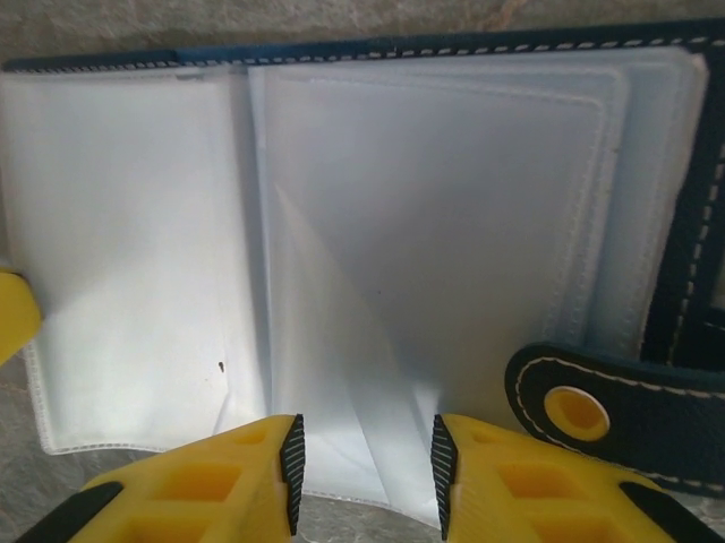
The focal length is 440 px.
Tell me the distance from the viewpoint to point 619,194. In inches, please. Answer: 2.9
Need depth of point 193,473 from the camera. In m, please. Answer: 0.070
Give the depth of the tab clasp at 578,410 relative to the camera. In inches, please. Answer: 2.8
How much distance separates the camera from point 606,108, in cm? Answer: 7.0
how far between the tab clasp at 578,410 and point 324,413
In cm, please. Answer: 6.2
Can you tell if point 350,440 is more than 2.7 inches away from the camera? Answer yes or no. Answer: Yes.
